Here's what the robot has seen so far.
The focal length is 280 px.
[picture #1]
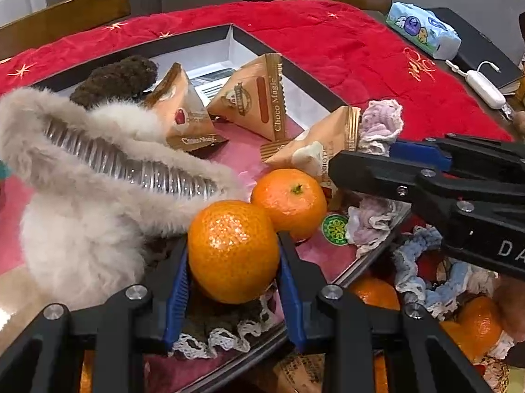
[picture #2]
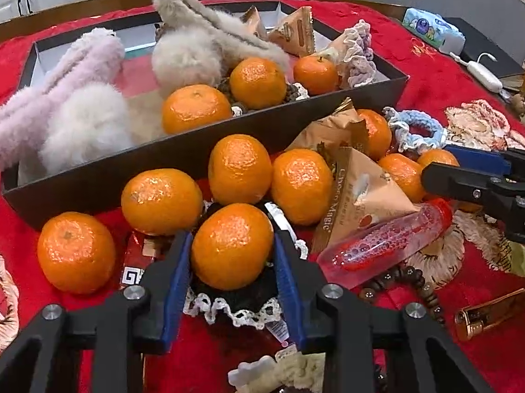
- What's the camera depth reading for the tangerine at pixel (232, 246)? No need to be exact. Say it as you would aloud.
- One hundred millimetres.
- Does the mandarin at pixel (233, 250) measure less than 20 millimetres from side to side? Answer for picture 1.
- No.
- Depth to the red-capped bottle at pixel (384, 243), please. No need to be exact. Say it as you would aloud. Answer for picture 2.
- One hundred twenty-three millimetres.
